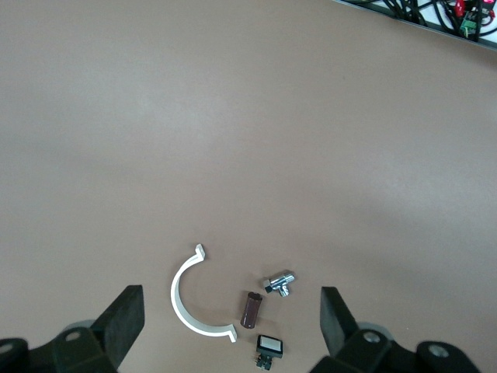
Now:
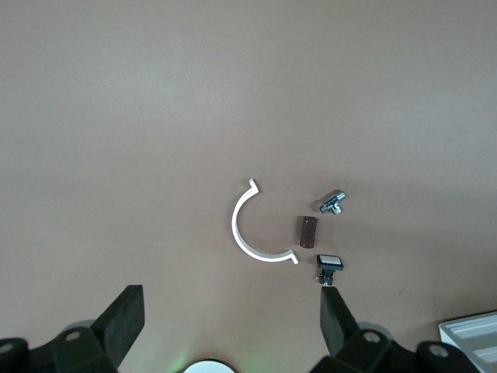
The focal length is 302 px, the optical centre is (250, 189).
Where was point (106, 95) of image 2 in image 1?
[63, 134]
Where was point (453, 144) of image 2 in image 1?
[414, 242]
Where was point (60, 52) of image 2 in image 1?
[24, 85]
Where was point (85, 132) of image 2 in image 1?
[35, 168]
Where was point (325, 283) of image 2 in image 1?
[262, 367]
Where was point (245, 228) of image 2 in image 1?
[186, 295]
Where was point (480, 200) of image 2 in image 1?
[437, 305]
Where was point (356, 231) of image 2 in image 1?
[303, 317]
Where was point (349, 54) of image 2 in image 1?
[317, 134]
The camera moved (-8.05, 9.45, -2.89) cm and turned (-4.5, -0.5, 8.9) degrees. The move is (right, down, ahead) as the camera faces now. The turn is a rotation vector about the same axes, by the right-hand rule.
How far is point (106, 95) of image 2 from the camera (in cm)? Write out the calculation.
In image 1: (63, 134)
Lens distortion: small
With the camera's turn undone = (63, 134) rotated by (4.5, 0.5, -8.9) degrees = (56, 139)
Shift in x = 56 - 106 = -50 px
Pixels from centre = 56 - 250 = -194 px
Depth = (focal length * move right - pixels from centre * move ahead) / shift = (302 * (-8.05) - (-194) * (-2.89)) / (-50) = (-2431.1 - 560.66) / (-50) = -2991.76 / (-50) = 59.8 cm
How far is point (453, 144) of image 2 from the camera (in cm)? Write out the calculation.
In image 1: (414, 242)
Lens distortion: small
With the camera's turn undone = (414, 242) rotated by (4.5, 0.5, -8.9) degrees = (421, 192)
Shift in y = 192 - 144 = 48 px
Pixels from centre = 192 - 189 = 3 px
Depth = (focal length * move down - pixels from centre * move ahead) / shift = (302 * 9.45 - 3 * (-2.89)) / 48 = (2853.9 - (-8.67)) / 48 = 2862.57 / 48 = 59.6 cm
